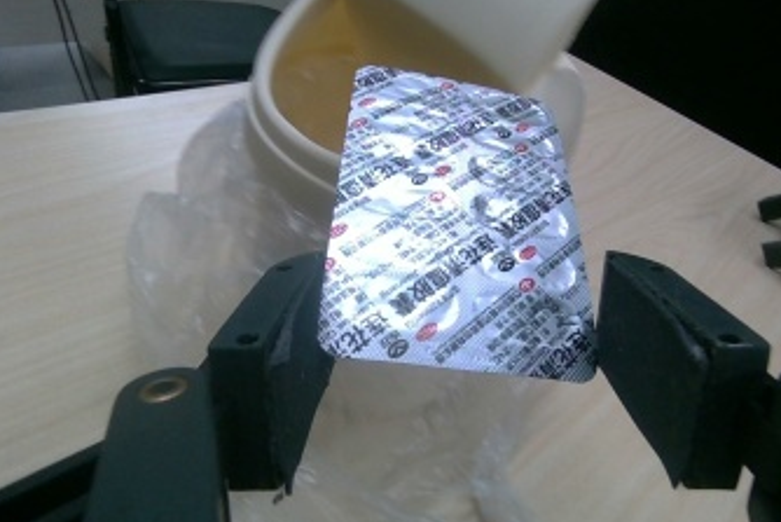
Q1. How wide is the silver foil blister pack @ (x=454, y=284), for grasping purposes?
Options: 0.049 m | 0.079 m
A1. 0.049 m

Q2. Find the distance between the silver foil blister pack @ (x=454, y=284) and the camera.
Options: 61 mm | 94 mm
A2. 94 mm

